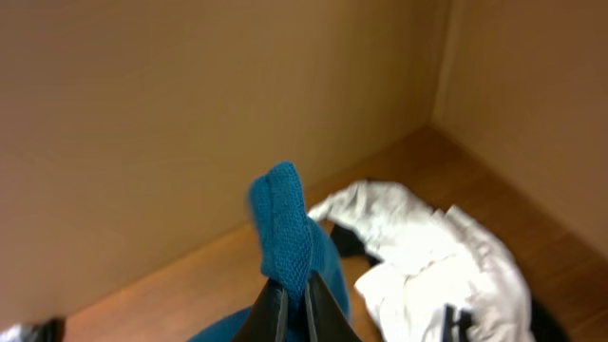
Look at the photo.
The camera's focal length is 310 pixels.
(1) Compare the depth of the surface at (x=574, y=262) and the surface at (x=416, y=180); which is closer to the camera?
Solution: The surface at (x=574, y=262)
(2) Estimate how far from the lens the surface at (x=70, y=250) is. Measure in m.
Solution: 0.637 metres
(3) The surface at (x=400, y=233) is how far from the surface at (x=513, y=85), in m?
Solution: 0.351 metres
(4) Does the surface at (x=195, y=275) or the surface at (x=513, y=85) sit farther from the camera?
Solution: The surface at (x=195, y=275)
